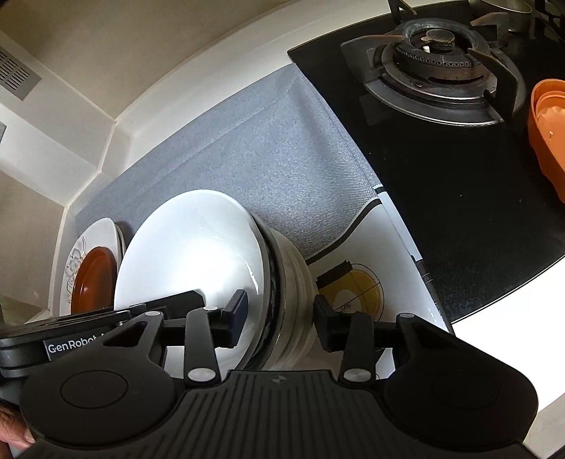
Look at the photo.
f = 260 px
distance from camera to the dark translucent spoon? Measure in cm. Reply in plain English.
I can't answer that: there isn't a dark translucent spoon in the photo.
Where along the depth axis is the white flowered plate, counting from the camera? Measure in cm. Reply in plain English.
The distance between the lens and the white flowered plate is 33.8 centimeters.
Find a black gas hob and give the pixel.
(459,170)
